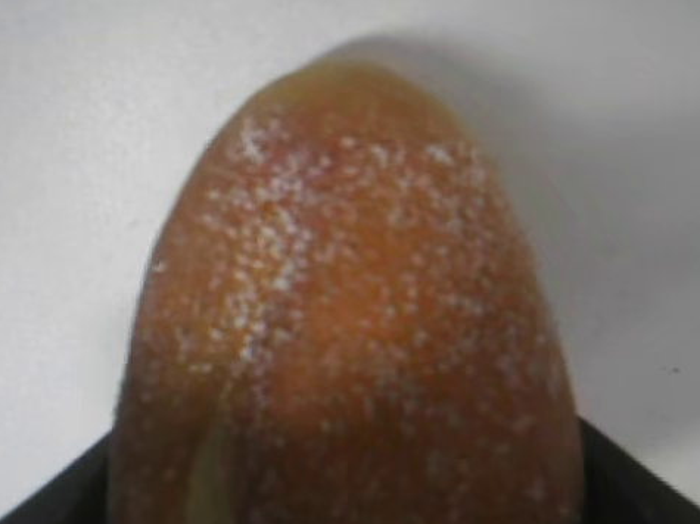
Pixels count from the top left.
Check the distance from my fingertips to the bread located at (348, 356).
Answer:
4.6 cm
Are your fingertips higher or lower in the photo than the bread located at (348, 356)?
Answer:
lower
